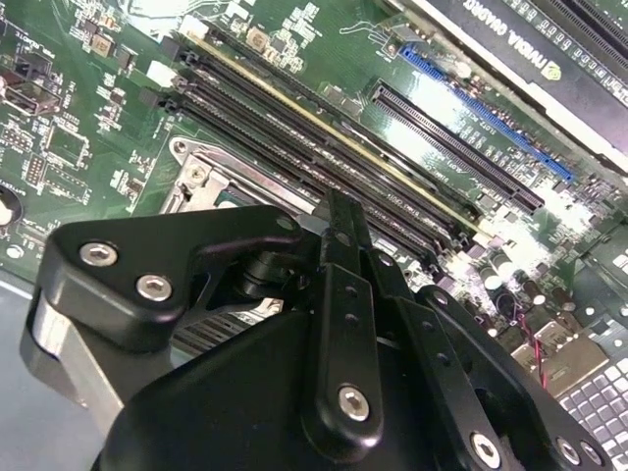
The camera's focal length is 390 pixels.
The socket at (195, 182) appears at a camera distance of 179mm.
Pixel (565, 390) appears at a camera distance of 185mm.
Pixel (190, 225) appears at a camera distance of 92mm.
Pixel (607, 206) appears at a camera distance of 180mm.
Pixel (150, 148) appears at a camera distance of 179mm.
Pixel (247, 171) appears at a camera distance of 180mm.
